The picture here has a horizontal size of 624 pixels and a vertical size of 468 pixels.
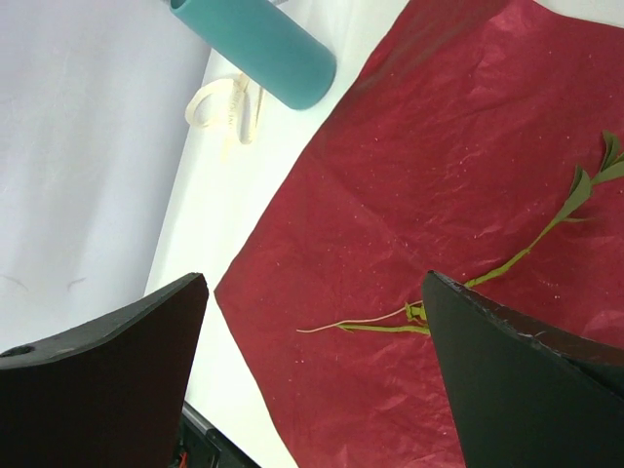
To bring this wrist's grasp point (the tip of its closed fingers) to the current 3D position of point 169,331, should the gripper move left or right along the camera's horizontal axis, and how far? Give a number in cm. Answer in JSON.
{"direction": "left", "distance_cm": 4.2}

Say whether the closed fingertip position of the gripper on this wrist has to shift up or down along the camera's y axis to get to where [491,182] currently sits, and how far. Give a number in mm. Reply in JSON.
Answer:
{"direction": "up", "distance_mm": 67}

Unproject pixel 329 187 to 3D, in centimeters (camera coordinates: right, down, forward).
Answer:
(1.6, -6.3, 49.4)

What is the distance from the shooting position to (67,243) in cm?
70.5

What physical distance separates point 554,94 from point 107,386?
0.393 m

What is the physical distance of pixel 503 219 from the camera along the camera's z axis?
1.120ft

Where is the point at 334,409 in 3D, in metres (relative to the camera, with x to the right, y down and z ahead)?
(0.020, 0.191, 0.417)

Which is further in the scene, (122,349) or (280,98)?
(280,98)

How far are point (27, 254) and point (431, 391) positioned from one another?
701 mm

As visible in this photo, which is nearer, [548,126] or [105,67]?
[548,126]

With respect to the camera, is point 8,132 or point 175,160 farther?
point 175,160

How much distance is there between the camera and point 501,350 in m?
0.087

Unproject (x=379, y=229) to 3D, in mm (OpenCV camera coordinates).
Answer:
(71, -8, 429)

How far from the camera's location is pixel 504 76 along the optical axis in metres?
0.366

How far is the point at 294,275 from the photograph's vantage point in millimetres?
506

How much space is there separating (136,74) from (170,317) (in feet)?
2.573

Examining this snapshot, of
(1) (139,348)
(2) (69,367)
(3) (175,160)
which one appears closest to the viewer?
(2) (69,367)

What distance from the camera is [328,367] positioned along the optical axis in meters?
0.438

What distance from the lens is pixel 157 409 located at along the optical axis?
0.342ft

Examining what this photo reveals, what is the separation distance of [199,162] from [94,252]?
0.270 m

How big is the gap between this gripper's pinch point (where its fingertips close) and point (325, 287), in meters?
0.321

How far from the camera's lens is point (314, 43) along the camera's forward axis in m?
0.511

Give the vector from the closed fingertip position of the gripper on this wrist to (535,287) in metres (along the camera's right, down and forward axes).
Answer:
(0.183, 0.025, 0.163)

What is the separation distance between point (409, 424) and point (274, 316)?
0.738 ft

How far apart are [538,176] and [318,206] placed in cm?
25.8

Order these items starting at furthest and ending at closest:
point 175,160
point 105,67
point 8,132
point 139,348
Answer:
1. point 175,160
2. point 105,67
3. point 8,132
4. point 139,348

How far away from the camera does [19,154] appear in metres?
0.637
